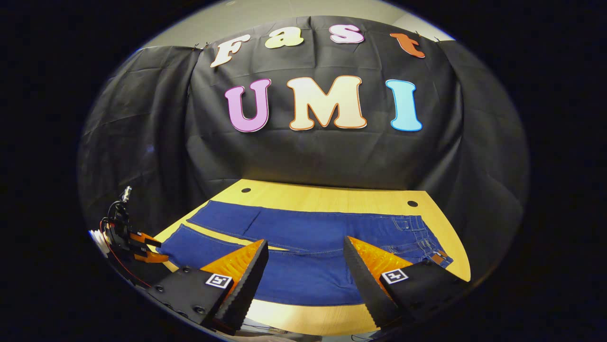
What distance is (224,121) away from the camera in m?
0.666

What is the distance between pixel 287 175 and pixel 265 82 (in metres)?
0.506

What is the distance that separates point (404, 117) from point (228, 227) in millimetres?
813

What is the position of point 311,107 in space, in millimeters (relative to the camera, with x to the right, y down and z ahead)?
(31, -306, 560)

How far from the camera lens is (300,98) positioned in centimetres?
55.3

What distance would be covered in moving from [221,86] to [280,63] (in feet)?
1.160

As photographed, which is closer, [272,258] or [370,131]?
[272,258]

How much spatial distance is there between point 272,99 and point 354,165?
475 millimetres

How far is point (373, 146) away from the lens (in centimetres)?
55.8

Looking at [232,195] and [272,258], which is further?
[232,195]

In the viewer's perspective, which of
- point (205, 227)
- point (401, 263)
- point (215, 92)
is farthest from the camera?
point (215, 92)

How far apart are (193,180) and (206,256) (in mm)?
726

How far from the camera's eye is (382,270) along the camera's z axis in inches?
2.98

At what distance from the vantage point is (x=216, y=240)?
38.0 cm

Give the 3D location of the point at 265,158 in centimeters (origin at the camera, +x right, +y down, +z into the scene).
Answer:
(-18.0, -8.4, 69.5)

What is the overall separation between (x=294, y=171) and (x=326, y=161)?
0.514ft

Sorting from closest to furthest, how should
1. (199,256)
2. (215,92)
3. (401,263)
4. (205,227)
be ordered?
(401,263) < (199,256) < (205,227) < (215,92)

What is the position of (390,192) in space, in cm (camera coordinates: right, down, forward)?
(37.8, 8.8, 58.4)

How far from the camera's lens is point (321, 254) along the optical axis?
34.1 cm

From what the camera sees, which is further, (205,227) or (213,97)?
(213,97)

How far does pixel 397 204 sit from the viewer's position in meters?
0.494

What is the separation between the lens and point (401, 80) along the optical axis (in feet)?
1.377

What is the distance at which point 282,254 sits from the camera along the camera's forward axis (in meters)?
0.350
